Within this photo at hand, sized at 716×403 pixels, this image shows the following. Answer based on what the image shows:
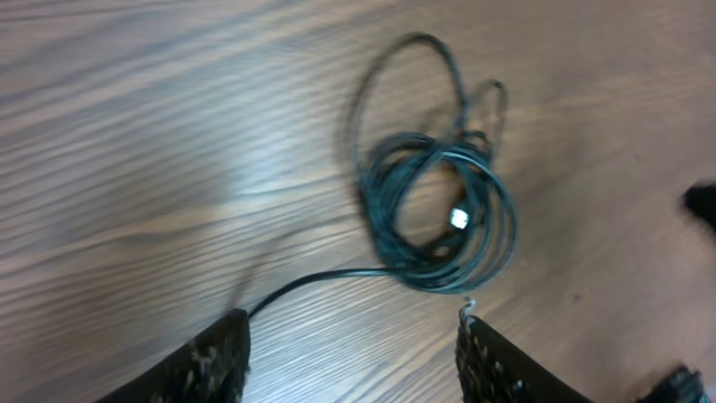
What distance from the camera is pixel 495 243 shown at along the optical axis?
0.329 m

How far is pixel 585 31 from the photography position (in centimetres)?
35.7

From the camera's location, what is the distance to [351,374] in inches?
11.17

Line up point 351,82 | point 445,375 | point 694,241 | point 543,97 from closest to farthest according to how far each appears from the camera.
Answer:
point 351,82 < point 445,375 < point 543,97 < point 694,241

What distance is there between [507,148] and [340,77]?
0.544ft

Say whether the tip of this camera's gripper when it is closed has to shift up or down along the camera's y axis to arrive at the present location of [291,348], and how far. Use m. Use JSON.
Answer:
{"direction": "down", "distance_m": 0.073}

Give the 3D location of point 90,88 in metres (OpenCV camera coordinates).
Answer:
(-0.156, -0.066, 0.209)

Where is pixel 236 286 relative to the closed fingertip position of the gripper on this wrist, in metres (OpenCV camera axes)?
(-0.082, 0.023, 0.151)

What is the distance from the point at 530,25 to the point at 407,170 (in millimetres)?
187

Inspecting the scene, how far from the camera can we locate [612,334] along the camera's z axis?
1.323ft

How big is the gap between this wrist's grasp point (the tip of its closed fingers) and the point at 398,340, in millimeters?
220

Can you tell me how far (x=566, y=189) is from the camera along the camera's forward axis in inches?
14.18

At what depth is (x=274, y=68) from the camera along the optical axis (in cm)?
24.7

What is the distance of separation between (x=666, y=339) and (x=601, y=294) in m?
0.142

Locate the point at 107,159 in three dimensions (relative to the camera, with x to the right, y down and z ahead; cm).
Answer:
(-14.9, -2.5, 21.4)

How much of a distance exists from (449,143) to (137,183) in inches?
8.91

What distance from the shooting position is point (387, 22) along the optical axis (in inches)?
10.89

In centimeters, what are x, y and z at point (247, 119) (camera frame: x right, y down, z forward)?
(-7.4, -5.5, 24.3)

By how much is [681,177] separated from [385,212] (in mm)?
402

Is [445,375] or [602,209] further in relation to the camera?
[602,209]

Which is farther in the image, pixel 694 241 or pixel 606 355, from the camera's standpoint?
pixel 694 241

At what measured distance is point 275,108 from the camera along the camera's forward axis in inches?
9.80

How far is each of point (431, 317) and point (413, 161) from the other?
13.3cm

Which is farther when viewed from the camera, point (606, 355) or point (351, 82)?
point (606, 355)

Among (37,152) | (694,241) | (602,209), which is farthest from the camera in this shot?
(694,241)

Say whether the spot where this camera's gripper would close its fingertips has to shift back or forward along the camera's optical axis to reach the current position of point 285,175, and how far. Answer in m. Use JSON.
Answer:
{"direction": "forward", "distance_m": 0.159}

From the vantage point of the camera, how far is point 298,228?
26.0cm
